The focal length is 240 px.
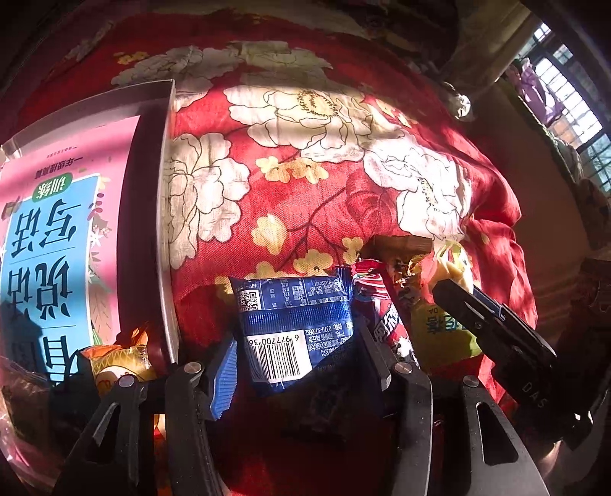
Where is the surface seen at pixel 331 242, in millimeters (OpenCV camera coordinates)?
(19, -12, 147)

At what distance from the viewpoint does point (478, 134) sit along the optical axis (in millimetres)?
1015

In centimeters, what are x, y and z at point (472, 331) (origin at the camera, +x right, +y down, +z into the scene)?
(10.3, 4.2, 10.9)

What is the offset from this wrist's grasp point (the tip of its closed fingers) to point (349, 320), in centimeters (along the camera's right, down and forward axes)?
(2.4, -0.6, -2.0)

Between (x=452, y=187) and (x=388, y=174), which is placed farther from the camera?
(x=452, y=187)

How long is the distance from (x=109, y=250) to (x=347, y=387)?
16.3 centimetres

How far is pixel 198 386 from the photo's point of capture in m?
0.068

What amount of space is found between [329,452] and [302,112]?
0.888 ft

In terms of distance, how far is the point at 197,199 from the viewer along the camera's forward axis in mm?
137

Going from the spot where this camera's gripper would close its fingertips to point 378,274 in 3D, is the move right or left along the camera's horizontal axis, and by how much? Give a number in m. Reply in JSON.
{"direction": "right", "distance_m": 0.049}

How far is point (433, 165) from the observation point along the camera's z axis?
19.1 centimetres

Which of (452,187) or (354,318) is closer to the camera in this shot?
(354,318)

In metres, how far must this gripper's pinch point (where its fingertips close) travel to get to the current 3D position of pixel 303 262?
0.035

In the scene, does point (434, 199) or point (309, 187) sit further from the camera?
point (434, 199)

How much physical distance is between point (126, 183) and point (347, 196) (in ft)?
0.515

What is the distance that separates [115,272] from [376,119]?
10.21 inches

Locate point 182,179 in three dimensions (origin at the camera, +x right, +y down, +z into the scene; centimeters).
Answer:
(-8.1, -5.7, 14.1)

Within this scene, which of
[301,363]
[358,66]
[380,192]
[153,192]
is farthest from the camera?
[358,66]

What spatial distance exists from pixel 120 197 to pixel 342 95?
236 mm

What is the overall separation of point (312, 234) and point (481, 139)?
5.276 feet

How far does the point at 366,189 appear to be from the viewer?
0.538 feet

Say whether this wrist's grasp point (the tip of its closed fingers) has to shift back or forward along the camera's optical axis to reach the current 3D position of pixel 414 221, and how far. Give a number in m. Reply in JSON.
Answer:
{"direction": "forward", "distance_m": 0.042}

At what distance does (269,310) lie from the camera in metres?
0.105

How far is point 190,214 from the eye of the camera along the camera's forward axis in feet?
0.438

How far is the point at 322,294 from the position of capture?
0.113 m

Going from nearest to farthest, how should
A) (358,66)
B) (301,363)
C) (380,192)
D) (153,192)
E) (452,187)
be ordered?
1. (301,363)
2. (153,192)
3. (380,192)
4. (452,187)
5. (358,66)

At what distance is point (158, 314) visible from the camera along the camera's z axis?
11.0 cm
